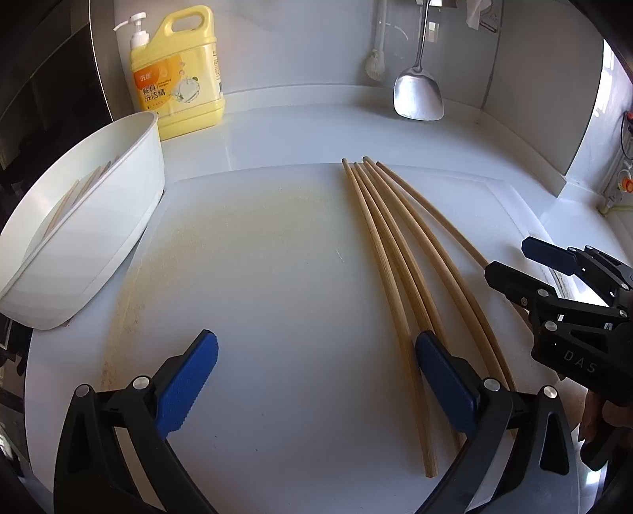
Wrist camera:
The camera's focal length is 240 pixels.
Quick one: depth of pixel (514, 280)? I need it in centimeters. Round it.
roughly 11 centimeters

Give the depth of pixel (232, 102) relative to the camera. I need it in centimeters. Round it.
roughly 34 centimeters

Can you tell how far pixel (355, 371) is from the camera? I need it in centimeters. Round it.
roughly 11 centimeters

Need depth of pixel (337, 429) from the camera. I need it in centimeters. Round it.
roughly 9 centimeters

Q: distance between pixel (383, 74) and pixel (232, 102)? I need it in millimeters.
roughly 276 millimeters

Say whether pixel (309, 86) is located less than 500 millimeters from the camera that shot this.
yes

